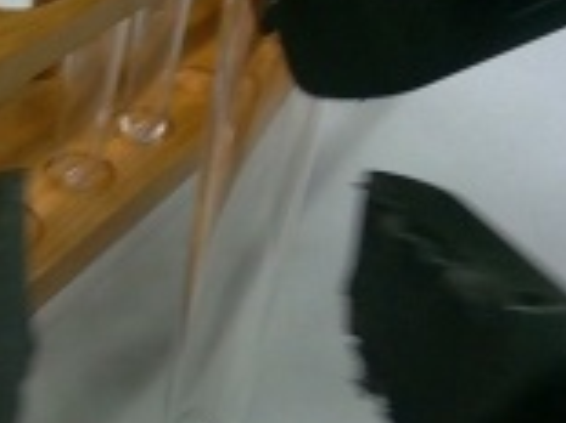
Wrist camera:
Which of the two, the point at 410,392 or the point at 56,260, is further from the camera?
The point at 56,260.
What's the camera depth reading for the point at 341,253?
About 24.3 cm.
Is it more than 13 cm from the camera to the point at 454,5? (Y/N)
N.
